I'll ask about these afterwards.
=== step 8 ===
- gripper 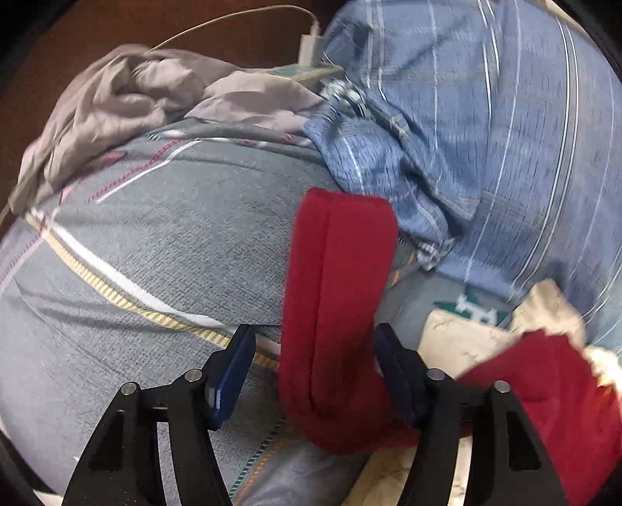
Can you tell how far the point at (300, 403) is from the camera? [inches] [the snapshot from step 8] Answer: Approximately 4.4 inches.
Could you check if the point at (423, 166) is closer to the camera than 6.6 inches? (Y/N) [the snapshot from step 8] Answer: N.
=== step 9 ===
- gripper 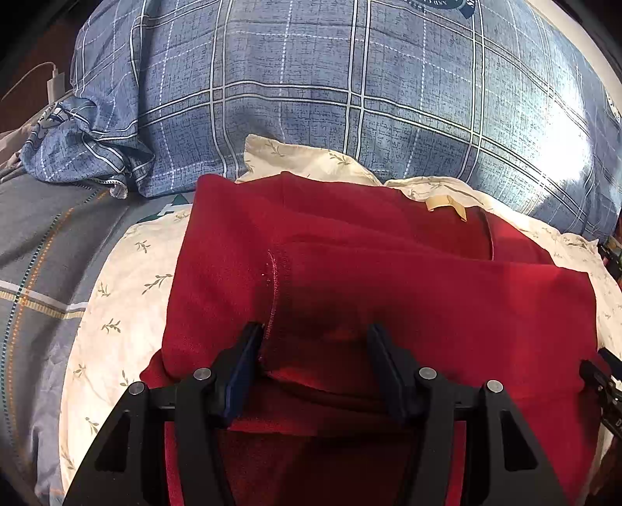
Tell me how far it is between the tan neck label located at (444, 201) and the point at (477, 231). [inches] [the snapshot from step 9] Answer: Approximately 1.8 inches.
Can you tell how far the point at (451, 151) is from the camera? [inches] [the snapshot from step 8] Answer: Approximately 8.7 inches.
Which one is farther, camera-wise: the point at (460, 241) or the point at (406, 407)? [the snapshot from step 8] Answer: The point at (460, 241).
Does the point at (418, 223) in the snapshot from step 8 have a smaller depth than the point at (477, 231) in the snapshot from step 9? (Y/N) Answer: N.
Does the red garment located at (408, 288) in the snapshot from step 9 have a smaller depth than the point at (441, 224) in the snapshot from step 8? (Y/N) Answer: Y.
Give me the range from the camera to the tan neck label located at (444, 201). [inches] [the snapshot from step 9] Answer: Approximately 8.5 inches.
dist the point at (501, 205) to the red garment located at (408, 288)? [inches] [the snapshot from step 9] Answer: Approximately 10.4 inches.
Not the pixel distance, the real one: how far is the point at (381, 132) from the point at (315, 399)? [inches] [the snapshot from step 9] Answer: Approximately 10.5 inches.
